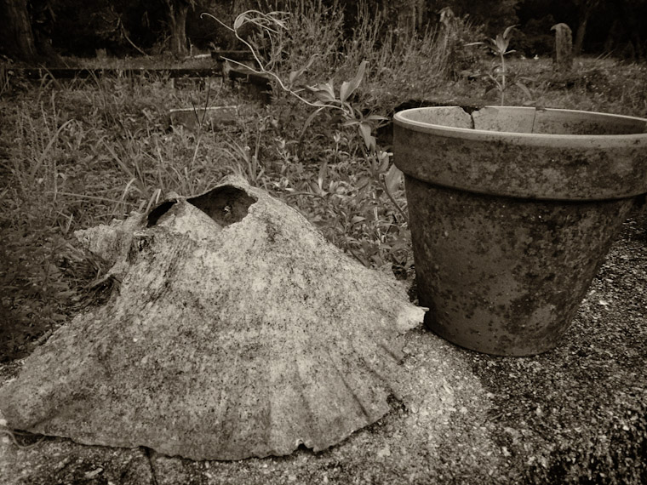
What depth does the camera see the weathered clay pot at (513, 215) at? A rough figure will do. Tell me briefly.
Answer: Along the camera's viewing axis, the weathered clay pot at (513, 215) is 34 centimeters out.
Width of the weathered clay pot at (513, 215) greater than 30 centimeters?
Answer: No
